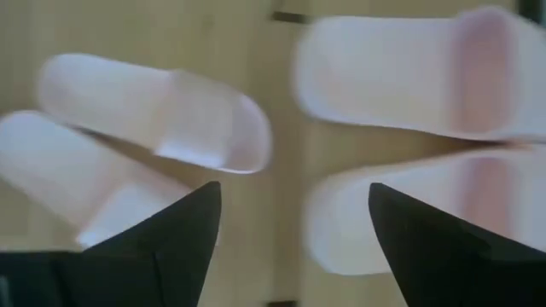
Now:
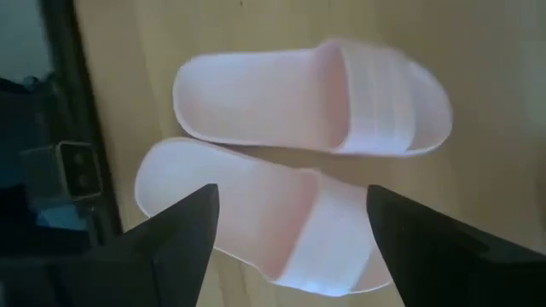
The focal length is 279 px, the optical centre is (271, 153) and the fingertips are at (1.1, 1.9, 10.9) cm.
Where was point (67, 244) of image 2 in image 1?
out of view
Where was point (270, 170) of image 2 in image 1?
[109, 156]
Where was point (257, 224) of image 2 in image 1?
[86, 193]
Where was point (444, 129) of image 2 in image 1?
[259, 160]
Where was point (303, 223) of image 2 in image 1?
[111, 197]
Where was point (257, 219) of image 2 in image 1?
[88, 189]
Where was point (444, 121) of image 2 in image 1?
[261, 153]
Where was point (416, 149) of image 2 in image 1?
[234, 169]
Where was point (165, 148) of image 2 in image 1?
[24, 117]
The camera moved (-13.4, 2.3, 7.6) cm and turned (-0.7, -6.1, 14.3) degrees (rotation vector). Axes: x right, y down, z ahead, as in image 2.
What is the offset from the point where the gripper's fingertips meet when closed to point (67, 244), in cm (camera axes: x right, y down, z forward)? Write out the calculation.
Same point in image 1: out of view, so can't triangulate
Estimated depth ≈ 23.5 cm
Right of the camera ≈ -17.4 cm
Down from the camera ≈ 7.8 cm
Offset = (right, down, depth) - fingertips = (-17.4, 7.8, 23.5) - (1.1, 1.9, 10.9) = (-18.5, 5.9, 12.6) cm
Between the fingers? no
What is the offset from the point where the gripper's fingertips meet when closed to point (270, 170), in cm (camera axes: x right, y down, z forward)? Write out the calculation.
Same point in image 1: (109, 156)
Lens distortion: small
With the camera's turn undone = (109, 156) rotated by (0.7, 6.1, -14.3) degrees = (151, 187)
Parallax in x = 151 - 270 = -119 px
Pixels from centre = 151 - 271 = -120 px
Depth = (focal length * move right - pixels from centre * move ahead) / parallax = (279 * (-13.4) - (-120) * 7.6) / (-119) = (-3738.6 - (-912)) / (-119) = -2826.6 / (-119) = 23.8 cm
Right of the camera = (x - centre x) * depth / focal length = (270 - 271) * 23.8 / 279 = -0.1 cm
Down from the camera = (y - centre y) * depth / focal length = (170 - 153) * 23.8 / 279 = 1.5 cm
Offset = (right, down, depth) - fingertips = (-0.1, 1.5, 23.8) - (1.1, 1.9, 10.9) = (-1.2, -0.4, 12.9) cm
Between the fingers? no
